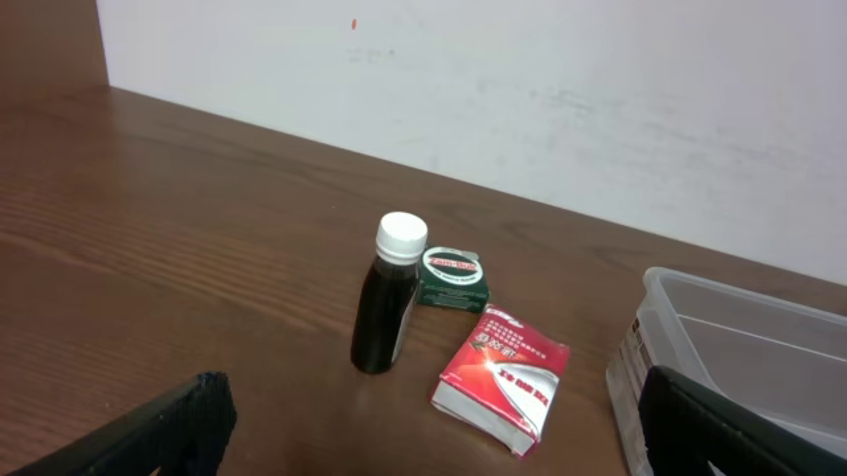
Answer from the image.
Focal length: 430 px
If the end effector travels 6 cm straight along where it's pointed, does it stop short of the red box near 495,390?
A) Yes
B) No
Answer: A
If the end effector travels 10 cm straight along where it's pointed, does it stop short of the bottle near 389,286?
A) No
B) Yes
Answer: B
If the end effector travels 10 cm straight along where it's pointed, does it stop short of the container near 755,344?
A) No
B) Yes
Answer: B
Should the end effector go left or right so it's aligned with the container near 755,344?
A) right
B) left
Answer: A
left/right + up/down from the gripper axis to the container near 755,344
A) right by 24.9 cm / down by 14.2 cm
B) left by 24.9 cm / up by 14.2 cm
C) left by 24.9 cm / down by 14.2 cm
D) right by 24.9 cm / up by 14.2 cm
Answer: A
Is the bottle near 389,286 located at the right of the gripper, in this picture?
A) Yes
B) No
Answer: B
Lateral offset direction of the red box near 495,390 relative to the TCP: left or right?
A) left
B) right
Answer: B
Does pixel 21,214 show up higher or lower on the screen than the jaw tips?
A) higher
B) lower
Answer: A
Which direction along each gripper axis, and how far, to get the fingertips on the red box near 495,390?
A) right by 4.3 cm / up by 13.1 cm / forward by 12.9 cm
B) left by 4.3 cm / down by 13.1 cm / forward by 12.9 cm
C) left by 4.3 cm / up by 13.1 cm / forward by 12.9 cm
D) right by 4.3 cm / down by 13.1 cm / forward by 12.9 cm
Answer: D
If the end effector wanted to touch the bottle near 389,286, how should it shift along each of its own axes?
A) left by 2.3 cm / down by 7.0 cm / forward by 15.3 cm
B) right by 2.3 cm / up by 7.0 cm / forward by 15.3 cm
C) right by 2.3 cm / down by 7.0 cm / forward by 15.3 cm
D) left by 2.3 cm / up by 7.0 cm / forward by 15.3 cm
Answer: A
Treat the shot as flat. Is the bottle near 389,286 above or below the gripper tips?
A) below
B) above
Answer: B
